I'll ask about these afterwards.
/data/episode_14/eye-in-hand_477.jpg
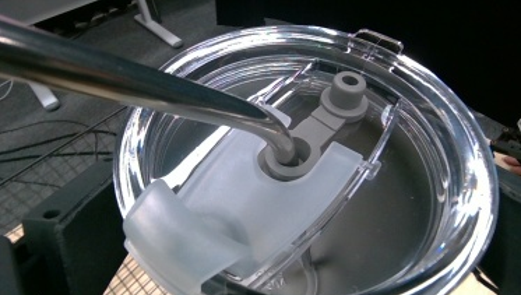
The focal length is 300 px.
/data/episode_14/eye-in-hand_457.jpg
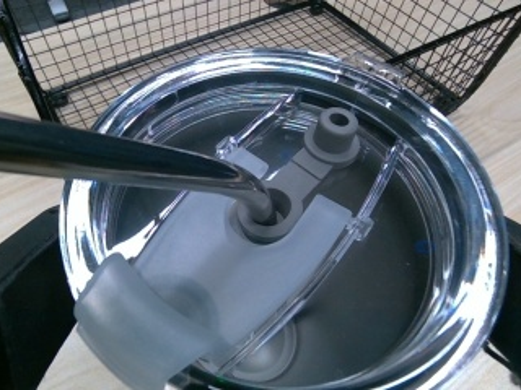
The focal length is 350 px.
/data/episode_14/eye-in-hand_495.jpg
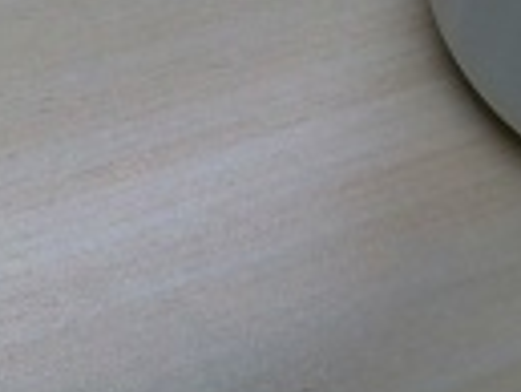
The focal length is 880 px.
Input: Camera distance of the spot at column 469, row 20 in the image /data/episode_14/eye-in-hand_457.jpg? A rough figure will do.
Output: 42 centimetres
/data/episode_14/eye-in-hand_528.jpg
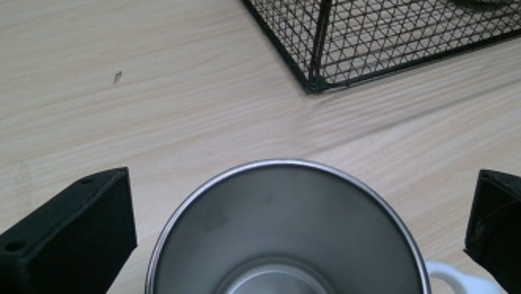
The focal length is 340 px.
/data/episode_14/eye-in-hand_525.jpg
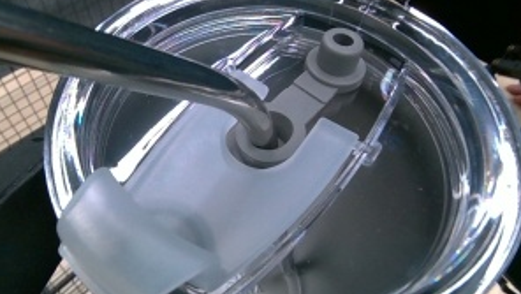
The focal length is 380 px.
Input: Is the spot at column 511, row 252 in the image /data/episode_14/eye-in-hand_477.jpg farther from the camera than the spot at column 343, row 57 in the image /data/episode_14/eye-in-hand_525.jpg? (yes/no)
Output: No
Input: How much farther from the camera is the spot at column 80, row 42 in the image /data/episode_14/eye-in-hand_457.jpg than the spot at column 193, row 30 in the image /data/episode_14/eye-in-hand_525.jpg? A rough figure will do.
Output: 24 centimetres
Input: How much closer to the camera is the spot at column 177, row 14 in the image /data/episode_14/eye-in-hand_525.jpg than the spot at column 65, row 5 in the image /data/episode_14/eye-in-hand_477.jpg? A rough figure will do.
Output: 157 centimetres
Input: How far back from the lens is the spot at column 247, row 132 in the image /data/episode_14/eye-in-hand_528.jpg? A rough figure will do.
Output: 27 centimetres
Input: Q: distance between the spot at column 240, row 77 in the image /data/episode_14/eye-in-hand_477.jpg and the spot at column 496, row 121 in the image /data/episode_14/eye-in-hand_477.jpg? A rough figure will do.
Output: 139 centimetres
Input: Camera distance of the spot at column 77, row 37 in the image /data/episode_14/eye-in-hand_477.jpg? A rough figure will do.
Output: 194 centimetres
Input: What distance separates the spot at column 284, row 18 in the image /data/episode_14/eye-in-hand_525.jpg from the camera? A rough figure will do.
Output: 11 centimetres
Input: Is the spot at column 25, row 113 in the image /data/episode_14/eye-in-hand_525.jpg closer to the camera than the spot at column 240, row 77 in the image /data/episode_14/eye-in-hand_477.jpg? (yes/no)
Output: No
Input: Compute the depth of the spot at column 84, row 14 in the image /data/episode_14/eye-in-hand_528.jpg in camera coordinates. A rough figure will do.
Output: 36 centimetres
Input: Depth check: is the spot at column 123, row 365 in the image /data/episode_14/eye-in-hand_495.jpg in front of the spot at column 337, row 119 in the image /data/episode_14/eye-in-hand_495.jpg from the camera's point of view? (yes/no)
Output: Yes
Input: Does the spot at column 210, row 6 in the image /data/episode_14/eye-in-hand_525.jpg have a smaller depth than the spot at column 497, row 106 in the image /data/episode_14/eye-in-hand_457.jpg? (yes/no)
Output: Yes
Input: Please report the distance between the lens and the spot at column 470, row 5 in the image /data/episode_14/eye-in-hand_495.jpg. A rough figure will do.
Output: 11 centimetres
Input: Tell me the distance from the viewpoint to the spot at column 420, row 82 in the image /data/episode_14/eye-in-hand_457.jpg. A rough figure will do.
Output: 35 centimetres
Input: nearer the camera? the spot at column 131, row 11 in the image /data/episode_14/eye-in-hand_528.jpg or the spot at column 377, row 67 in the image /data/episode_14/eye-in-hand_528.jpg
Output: The spot at column 377, row 67 in the image /data/episode_14/eye-in-hand_528.jpg
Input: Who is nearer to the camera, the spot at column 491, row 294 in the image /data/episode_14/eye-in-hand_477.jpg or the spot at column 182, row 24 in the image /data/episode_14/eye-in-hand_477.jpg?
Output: The spot at column 491, row 294 in the image /data/episode_14/eye-in-hand_477.jpg
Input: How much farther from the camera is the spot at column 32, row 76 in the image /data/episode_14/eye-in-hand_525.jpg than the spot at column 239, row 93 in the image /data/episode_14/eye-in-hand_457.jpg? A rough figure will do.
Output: 33 centimetres
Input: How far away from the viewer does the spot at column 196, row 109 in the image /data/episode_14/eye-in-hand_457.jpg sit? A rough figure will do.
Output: 10 centimetres
